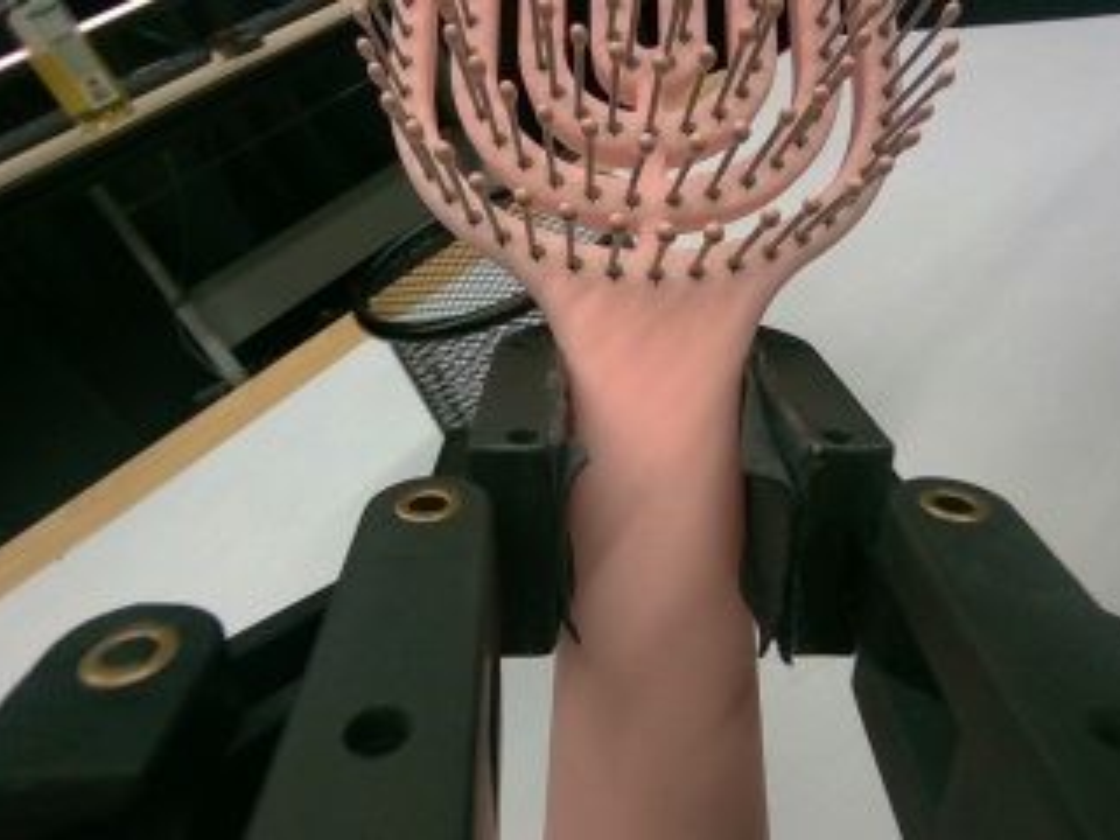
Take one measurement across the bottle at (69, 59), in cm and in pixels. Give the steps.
Physical size ≈ 7.6 cm
Edge pixels: (44, 77), (90, 45)
Size in the image = √((90 − 44)² + (77 − 45)²) = 56 px
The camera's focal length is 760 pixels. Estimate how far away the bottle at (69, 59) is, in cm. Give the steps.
Distance from the camera = focal length × physical size ÷ size in the image = 760 × 7.6 ÷ 56 = 103.1 cm
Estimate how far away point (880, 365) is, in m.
0.281
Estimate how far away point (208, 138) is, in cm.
156.4
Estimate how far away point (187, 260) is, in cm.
155.6
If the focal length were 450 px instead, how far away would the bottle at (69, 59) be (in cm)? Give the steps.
Distance from the camera = focal length × physical size ÷ size in the image = 450 × 7.6 ÷ 56 = 61.1 cm
